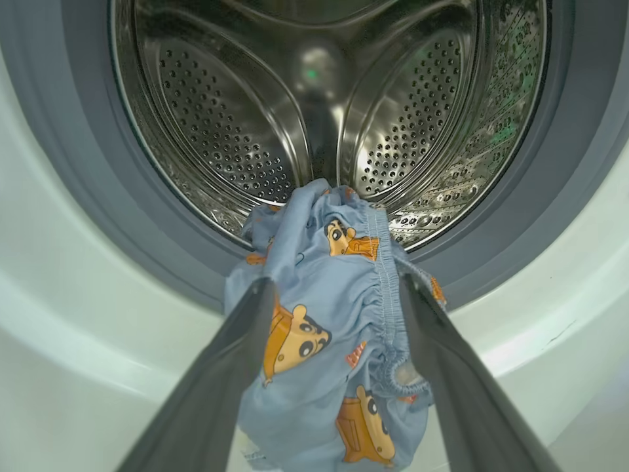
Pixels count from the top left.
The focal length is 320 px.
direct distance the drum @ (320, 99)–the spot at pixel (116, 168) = 313 millimetres
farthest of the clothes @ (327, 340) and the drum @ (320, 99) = The drum
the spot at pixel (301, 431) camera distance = 167 millimetres
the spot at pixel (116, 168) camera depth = 173 millimetres
